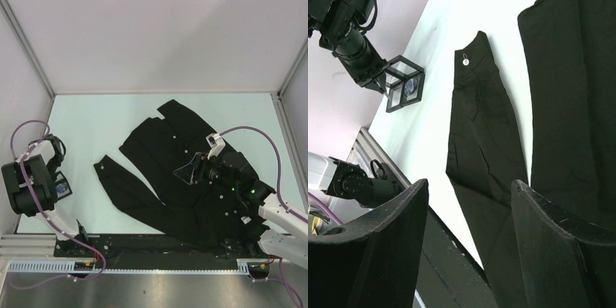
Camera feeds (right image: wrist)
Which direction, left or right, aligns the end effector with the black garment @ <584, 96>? right
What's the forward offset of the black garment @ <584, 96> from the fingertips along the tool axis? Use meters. 0.177 m
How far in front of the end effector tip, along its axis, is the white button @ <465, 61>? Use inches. 13.9 in
